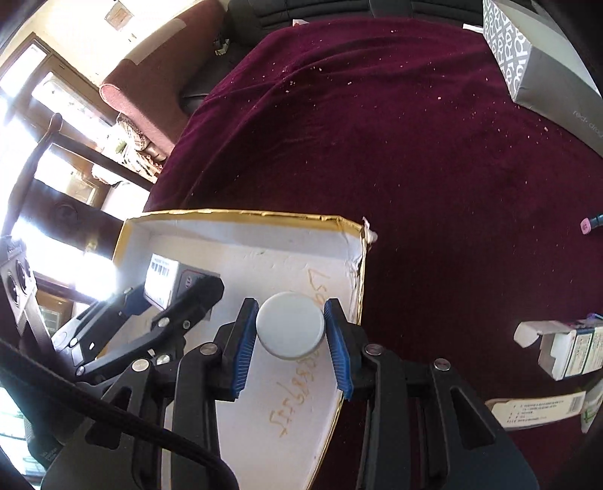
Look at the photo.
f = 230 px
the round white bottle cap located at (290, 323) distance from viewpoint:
10 centimeters
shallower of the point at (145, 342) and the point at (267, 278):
the point at (145, 342)
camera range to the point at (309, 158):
20 centimeters
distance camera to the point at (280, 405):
14 centimeters
